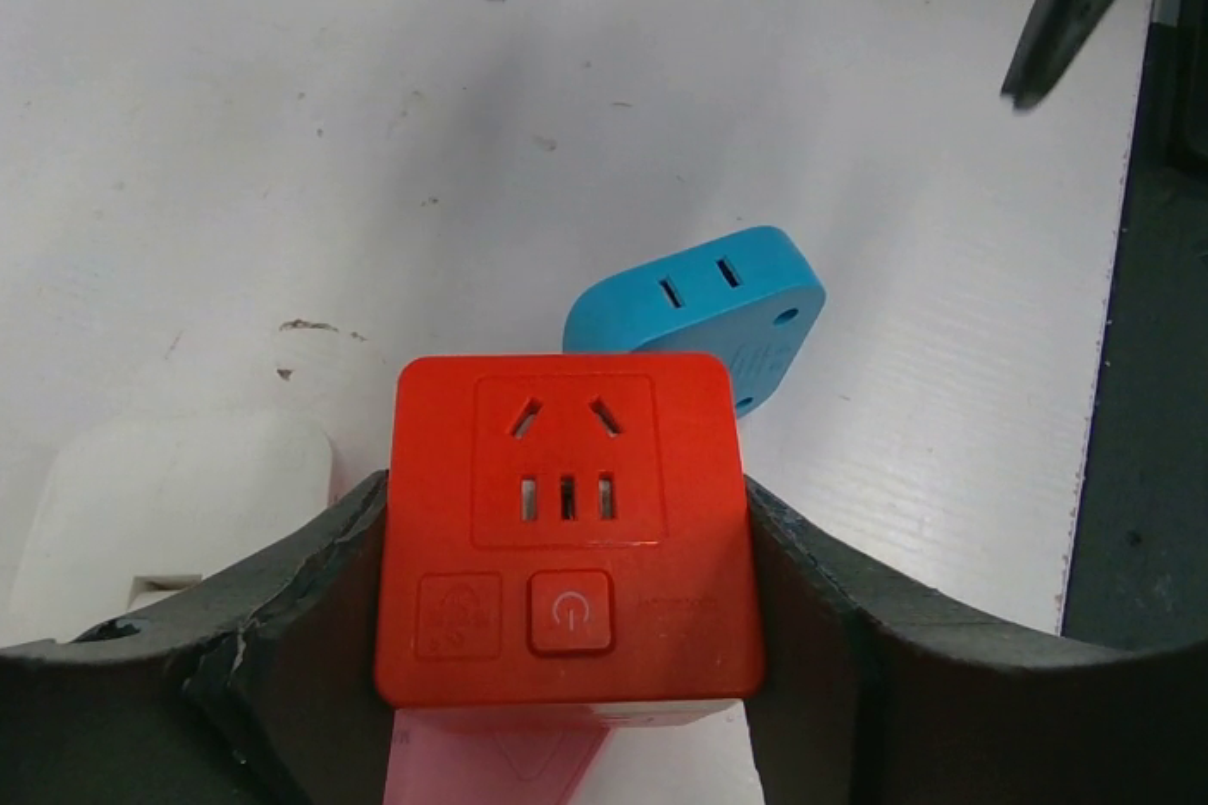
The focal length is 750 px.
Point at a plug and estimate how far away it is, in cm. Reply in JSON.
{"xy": [725, 301], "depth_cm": 13.8}
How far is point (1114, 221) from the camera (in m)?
0.24
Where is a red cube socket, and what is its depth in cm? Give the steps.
Location: (568, 602)
Opposite edges: (386, 538), (749, 538)
Size in the image = 749 - 386 = 363 px
True size: about 5.5 cm
Depth = focal length * true size / size in the image = 750 * 5.5 / 363 = 11.4 cm
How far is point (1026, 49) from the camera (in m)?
0.10
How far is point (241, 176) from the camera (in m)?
0.23
